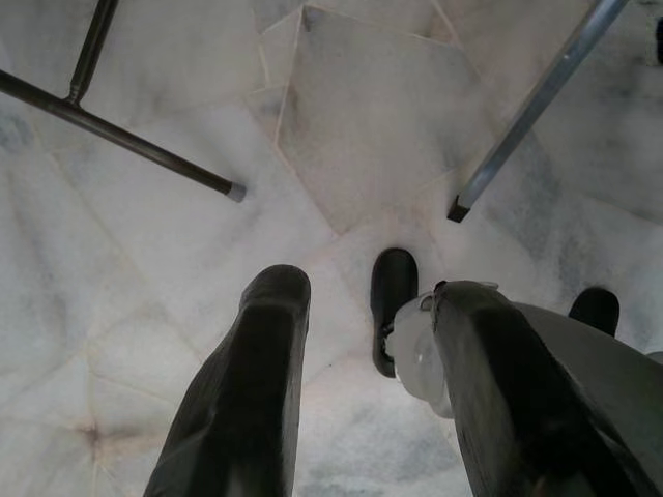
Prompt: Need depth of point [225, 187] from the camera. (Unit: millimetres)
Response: 608 mm

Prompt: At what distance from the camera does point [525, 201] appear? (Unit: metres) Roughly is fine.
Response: 0.64 m

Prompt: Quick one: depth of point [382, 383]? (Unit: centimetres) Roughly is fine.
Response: 66 cm

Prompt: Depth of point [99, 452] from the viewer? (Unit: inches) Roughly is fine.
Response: 27 in

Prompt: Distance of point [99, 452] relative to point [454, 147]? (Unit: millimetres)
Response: 749 mm

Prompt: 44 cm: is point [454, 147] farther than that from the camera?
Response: yep

